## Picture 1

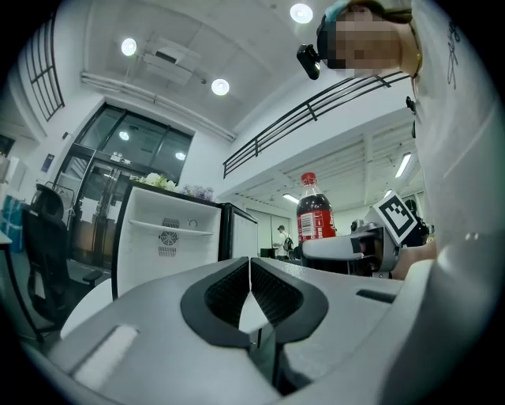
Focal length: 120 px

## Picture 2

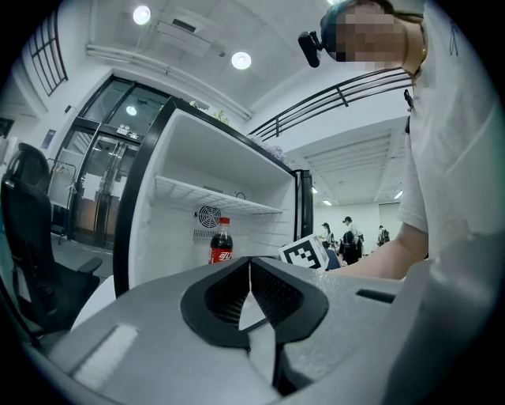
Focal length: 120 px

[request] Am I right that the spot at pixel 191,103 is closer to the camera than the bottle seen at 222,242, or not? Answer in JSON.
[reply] {"result": true}
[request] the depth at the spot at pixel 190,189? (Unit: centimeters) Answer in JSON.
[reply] {"result_cm": 22}
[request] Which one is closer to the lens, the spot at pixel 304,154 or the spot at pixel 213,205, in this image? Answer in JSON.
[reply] {"result": "spot at pixel 213,205"}
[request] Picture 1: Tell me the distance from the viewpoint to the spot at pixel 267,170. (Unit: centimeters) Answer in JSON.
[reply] {"result_cm": 243}
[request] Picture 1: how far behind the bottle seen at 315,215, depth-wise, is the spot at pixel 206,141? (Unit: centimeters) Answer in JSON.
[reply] {"result_cm": 360}
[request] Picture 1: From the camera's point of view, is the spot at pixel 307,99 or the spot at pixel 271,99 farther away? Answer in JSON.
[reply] {"result": "spot at pixel 271,99"}
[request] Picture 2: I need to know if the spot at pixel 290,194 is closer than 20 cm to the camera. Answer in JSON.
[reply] {"result": false}
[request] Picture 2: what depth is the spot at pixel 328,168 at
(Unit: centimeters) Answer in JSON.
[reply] {"result_cm": 274}
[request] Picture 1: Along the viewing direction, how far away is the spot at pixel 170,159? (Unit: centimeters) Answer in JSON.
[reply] {"result_cm": 313}
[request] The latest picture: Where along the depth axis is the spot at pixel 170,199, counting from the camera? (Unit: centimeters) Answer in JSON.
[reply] {"result_cm": 31}
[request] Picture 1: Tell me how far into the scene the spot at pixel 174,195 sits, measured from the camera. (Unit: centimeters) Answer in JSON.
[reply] {"result_cm": 42}
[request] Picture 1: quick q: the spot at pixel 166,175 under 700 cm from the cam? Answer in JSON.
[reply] {"result": true}
